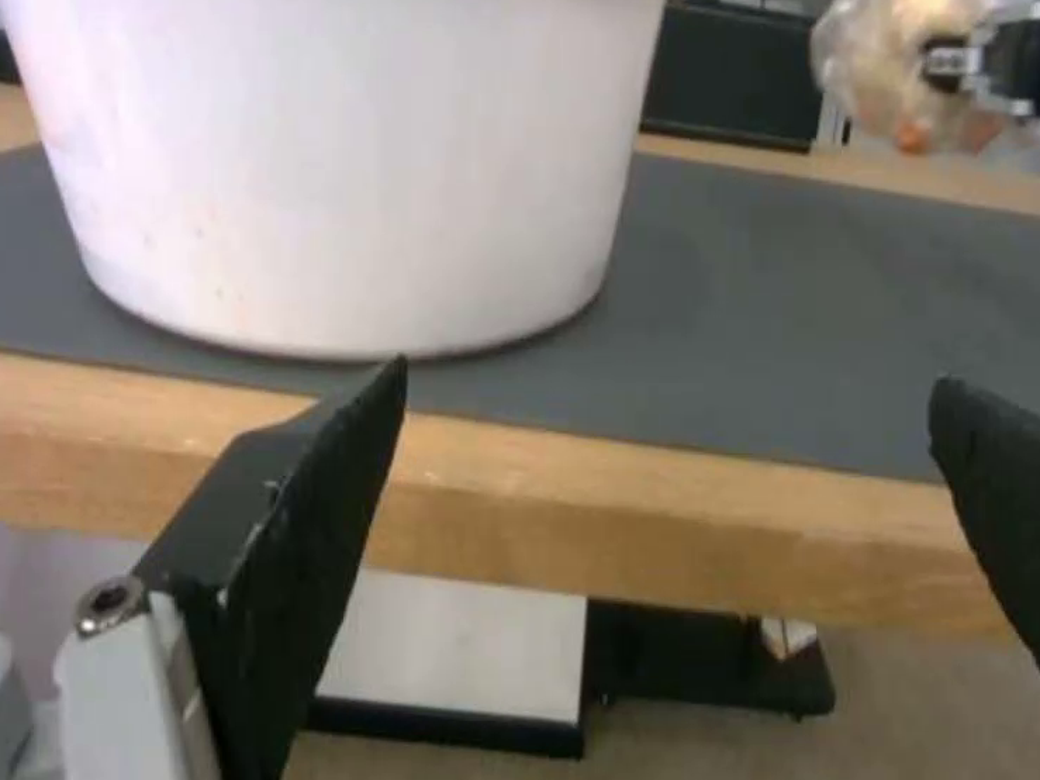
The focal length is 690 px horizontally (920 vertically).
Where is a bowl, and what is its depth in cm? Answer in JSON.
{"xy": [331, 128], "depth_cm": 18.0}
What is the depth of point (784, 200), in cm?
47.7
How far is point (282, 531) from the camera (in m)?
0.090
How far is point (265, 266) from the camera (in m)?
0.196
